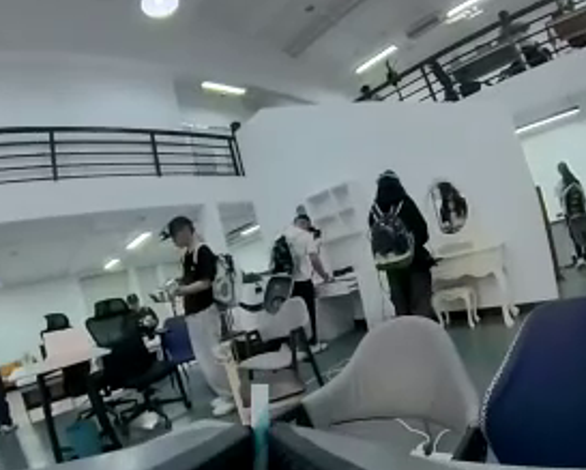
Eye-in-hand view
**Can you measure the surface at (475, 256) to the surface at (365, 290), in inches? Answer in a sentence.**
The surface at (475, 256) and the surface at (365, 290) sit about 50 in from each other.

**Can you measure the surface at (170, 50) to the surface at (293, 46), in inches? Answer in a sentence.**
The surface at (170, 50) and the surface at (293, 46) sit about 113 in from each other.

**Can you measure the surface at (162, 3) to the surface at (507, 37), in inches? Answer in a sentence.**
The surface at (162, 3) and the surface at (507, 37) sit about 194 in from each other.

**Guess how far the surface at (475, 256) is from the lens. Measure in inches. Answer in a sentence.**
The camera is separated from the surface at (475, 256) by 116 in.

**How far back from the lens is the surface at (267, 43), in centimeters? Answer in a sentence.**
From where the picture was taken, the surface at (267, 43) is about 669 cm away.

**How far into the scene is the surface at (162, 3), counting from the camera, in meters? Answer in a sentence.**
The distance from the camera to the surface at (162, 3) is 3.80 m.

